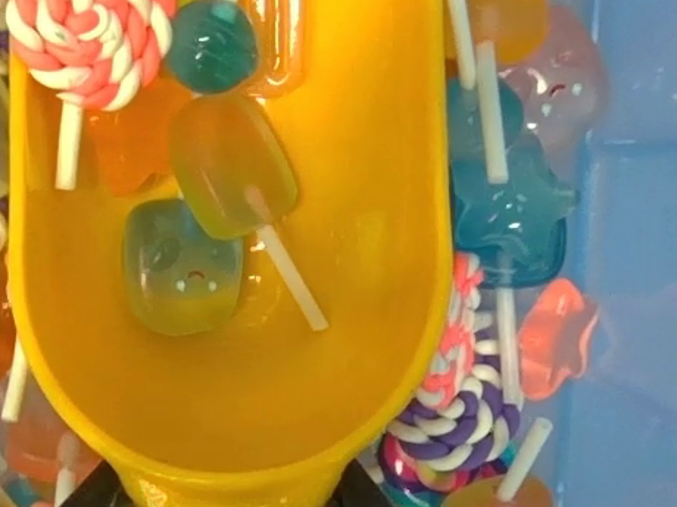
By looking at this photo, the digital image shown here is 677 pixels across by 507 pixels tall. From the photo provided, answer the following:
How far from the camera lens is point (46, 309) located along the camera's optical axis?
0.118 metres

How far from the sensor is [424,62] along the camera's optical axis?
128mm

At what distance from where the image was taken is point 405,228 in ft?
0.419

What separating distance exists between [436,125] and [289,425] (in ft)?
0.140

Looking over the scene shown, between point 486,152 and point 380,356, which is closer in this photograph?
point 380,356

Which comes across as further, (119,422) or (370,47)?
(370,47)

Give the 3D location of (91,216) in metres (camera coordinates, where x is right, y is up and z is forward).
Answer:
(-0.035, 0.005, 0.134)

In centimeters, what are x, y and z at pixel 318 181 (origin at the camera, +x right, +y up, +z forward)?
(-0.3, 1.0, 14.2)

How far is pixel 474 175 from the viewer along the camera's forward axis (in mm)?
151

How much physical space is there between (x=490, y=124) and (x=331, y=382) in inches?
1.99

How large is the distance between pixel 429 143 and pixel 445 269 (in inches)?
0.65

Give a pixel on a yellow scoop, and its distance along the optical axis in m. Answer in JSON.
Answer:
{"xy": [247, 340], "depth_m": 0.136}

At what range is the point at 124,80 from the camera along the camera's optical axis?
12.6 cm

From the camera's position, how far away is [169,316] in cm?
13.5

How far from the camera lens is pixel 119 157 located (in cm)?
13.7

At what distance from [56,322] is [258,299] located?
3.2 cm

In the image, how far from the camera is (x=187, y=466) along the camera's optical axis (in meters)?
0.106
